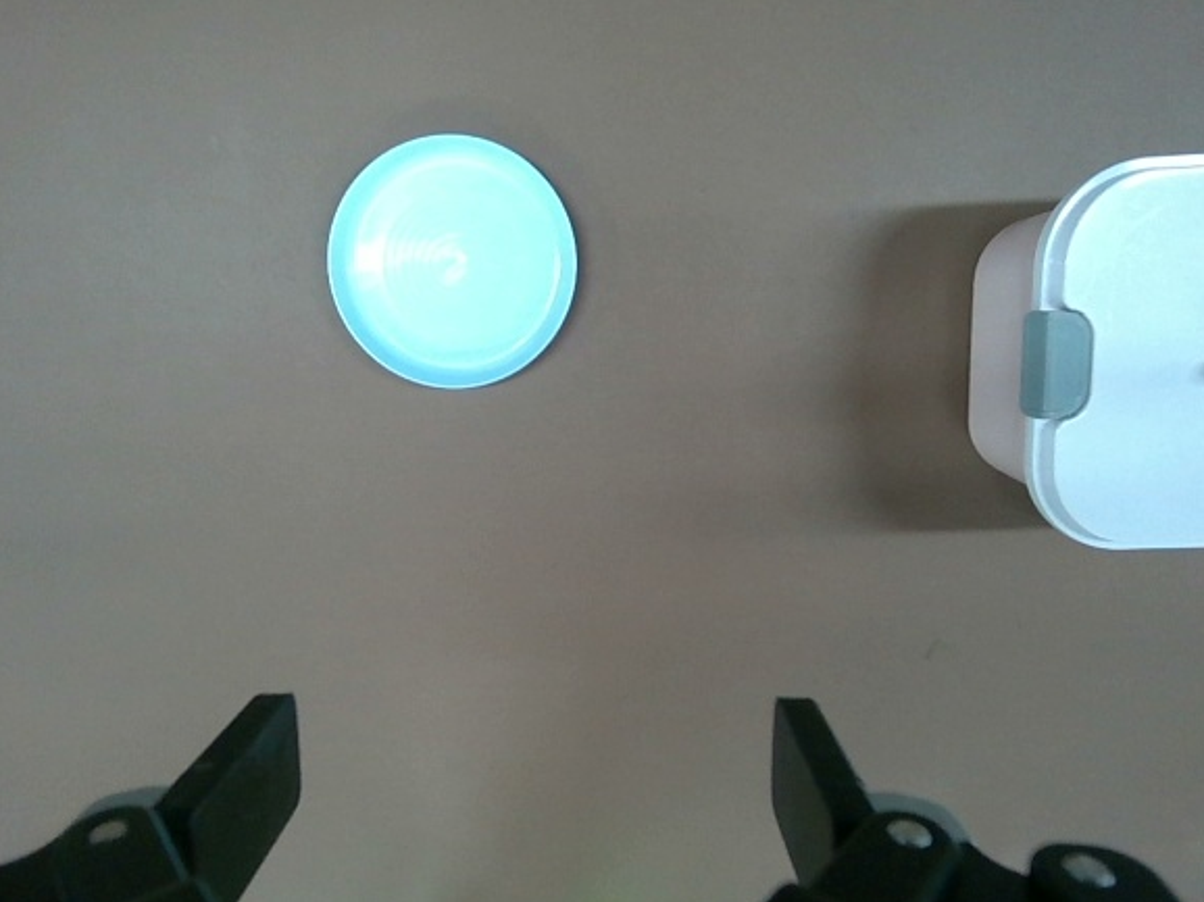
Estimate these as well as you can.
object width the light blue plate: 18 cm
